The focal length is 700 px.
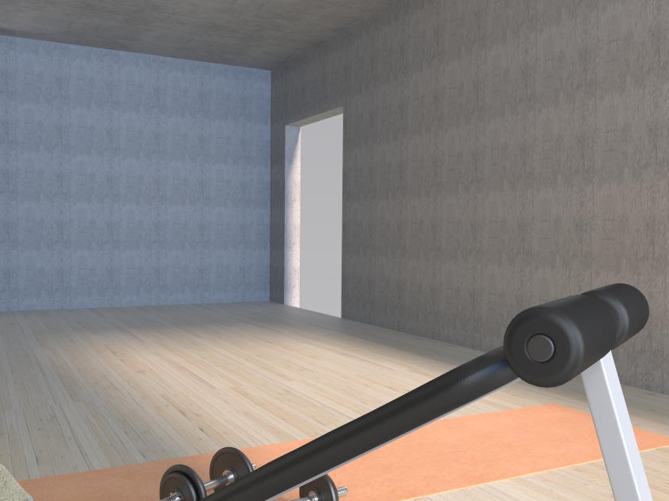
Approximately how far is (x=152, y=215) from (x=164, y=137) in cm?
88

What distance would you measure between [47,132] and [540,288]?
5.41 meters

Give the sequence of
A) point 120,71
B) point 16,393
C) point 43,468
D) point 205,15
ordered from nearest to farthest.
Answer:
1. point 43,468
2. point 16,393
3. point 205,15
4. point 120,71

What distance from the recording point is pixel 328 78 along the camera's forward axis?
7.09 metres

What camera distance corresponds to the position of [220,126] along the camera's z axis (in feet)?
26.9

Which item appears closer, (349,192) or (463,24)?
(463,24)

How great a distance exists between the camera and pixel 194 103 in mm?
8071

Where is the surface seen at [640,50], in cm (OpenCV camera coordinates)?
(164, -107, 372)

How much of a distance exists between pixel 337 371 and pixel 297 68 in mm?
4541

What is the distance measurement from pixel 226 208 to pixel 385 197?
276 centimetres

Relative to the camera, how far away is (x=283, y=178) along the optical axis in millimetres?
8132

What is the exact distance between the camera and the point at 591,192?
4.02 m

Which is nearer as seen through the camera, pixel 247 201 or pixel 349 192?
pixel 349 192

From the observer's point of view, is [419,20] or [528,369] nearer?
[528,369]

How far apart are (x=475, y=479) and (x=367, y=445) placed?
1620 mm

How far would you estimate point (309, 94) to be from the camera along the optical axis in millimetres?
7491

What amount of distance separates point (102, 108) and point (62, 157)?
672 mm

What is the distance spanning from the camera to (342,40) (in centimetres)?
682

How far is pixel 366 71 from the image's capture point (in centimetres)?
639

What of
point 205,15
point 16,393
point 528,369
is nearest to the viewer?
point 528,369

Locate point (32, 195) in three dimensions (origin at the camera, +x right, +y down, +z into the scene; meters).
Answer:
(-3.10, -0.56, 7.33)

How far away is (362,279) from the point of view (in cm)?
647

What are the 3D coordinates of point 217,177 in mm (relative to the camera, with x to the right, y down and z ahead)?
(-1358, -846, 8205)
